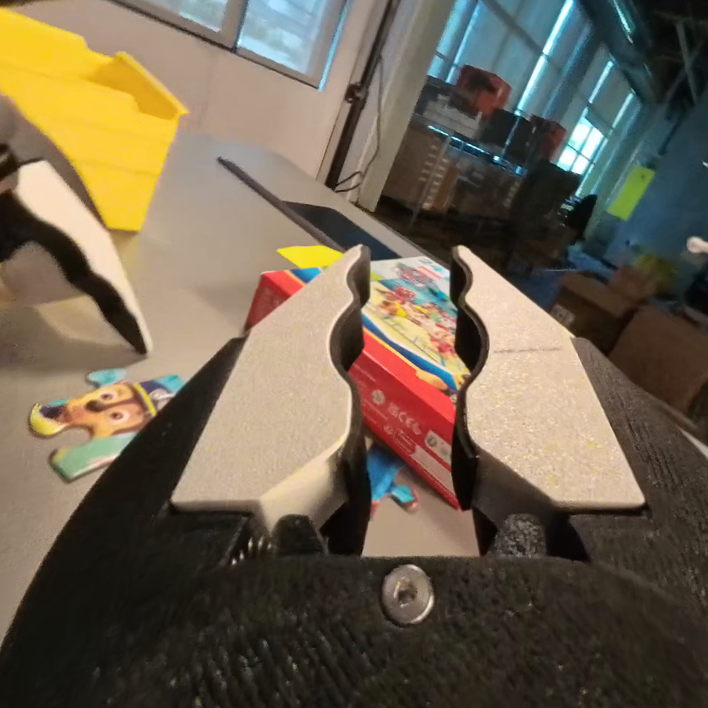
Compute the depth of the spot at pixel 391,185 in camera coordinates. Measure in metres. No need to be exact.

3.74

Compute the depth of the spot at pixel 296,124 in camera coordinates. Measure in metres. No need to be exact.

3.22

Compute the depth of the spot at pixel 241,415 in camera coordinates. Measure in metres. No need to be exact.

0.08

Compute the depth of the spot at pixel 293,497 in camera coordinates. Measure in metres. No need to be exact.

0.07

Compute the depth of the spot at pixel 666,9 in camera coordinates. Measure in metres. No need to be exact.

3.40

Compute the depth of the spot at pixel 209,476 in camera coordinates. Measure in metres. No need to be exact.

0.07

